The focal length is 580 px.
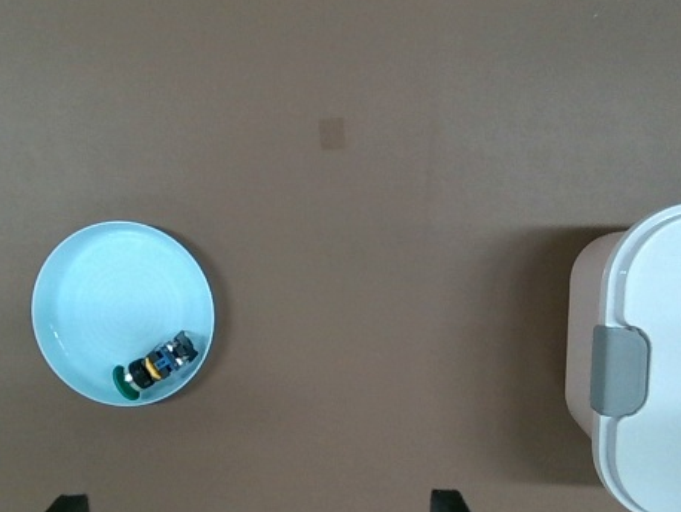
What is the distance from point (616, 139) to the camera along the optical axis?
56.0 centimetres

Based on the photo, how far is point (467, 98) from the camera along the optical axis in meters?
0.558

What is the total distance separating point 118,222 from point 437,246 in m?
0.309

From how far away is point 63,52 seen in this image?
1.819ft

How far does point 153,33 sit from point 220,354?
0.320 m

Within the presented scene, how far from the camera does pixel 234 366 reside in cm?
57.0

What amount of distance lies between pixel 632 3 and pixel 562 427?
1.320ft

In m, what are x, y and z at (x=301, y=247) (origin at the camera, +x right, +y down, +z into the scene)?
(-0.039, -0.008, 0.565)

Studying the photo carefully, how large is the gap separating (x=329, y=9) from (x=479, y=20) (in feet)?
0.459

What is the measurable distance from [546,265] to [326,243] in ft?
0.695

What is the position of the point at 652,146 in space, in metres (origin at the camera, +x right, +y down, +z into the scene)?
(0.289, -0.101, 0.560)

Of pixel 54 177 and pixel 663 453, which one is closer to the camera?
pixel 663 453

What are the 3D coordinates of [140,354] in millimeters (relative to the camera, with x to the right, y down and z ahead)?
(-202, 100, 564)

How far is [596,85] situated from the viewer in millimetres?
558

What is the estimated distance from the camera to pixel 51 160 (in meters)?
0.560

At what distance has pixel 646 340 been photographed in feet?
1.355

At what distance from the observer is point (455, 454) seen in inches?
22.62

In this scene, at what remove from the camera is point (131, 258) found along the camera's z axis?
1.843ft

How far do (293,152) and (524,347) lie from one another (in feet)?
0.961

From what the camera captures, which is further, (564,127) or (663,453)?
(564,127)
